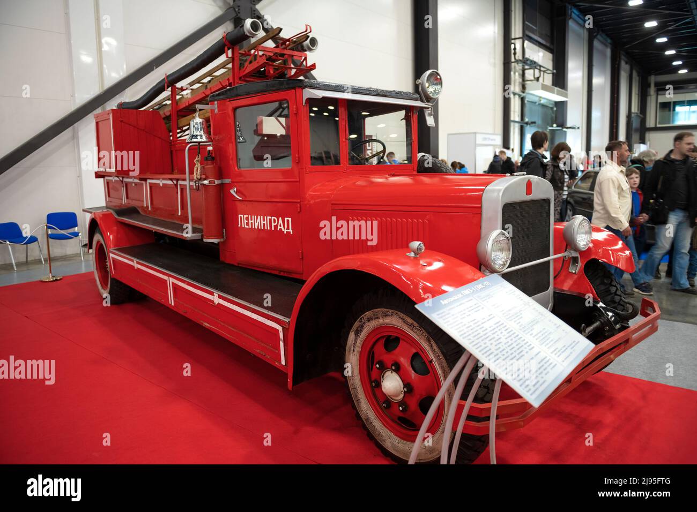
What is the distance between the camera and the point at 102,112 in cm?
527

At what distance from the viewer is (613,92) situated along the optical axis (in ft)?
88.0

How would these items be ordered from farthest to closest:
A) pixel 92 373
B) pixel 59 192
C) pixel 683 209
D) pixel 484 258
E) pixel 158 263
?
pixel 59 192
pixel 683 209
pixel 158 263
pixel 92 373
pixel 484 258

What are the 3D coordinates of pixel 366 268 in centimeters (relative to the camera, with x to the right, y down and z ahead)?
(9, 6, 222)

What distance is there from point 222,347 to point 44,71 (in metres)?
6.06

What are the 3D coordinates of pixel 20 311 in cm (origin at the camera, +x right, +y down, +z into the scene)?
(-342, 58, 484)

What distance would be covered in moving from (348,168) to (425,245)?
0.96m

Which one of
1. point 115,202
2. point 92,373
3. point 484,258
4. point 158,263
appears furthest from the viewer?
point 115,202

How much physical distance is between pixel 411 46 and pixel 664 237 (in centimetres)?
917

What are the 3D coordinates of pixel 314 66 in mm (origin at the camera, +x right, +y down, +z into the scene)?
(-236, -1335, 3270)

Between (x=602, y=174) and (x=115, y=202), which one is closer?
(x=602, y=174)

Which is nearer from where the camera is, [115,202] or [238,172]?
[238,172]

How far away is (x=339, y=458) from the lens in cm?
235

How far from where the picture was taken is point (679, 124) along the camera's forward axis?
3114cm

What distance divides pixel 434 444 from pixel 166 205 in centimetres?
366

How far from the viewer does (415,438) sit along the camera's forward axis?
224 cm

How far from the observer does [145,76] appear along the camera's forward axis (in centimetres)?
794

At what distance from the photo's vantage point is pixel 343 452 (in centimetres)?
240

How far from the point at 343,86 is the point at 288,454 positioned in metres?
2.28

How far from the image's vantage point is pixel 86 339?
406 cm

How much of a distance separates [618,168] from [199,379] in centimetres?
449

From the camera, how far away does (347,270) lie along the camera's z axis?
2502mm

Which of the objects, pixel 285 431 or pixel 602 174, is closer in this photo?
pixel 285 431
